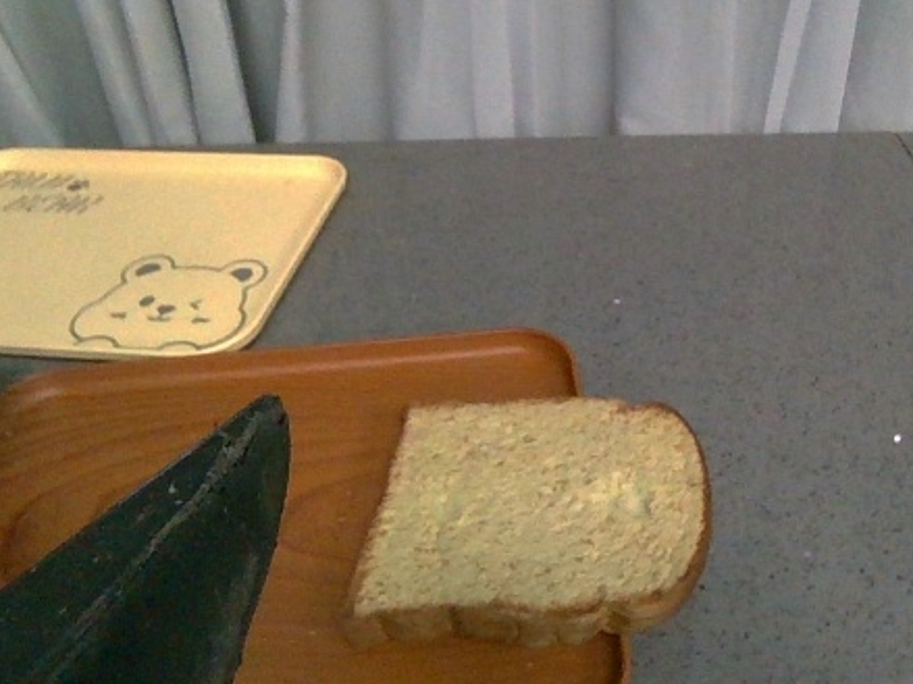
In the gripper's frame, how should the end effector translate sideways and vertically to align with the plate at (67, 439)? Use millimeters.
The gripper should go 258 millimeters left and 226 millimeters down.

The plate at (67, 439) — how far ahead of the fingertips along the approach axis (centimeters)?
Something like 22.9 centimeters.

